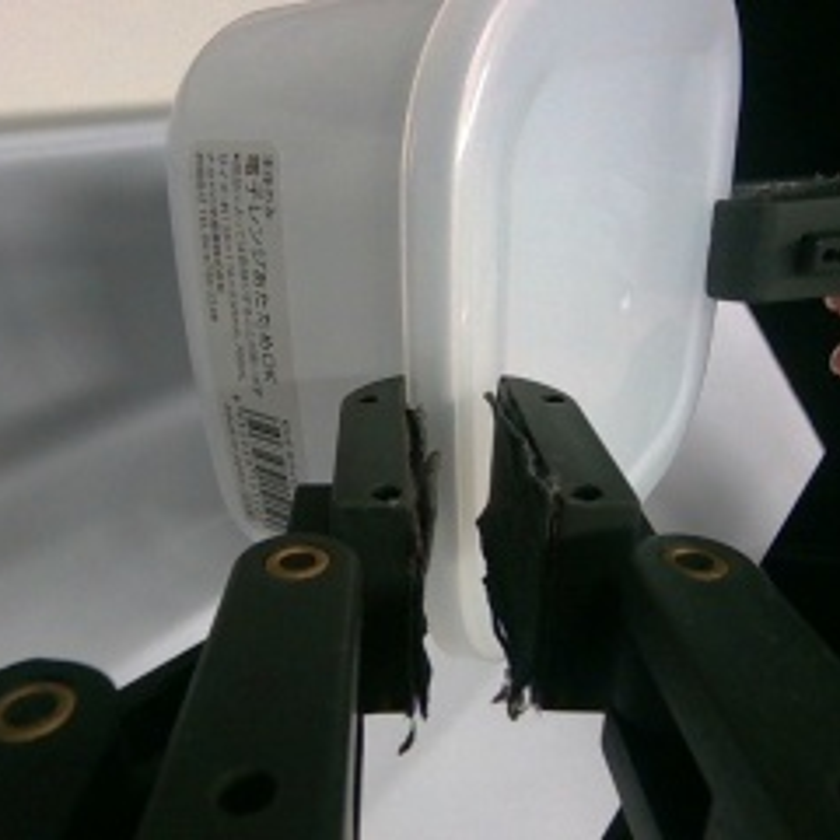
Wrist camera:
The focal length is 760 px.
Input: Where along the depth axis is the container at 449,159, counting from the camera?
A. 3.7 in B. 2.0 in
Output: A
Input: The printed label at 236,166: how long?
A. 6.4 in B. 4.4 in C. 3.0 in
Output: C
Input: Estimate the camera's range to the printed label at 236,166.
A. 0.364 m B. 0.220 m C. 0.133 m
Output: C
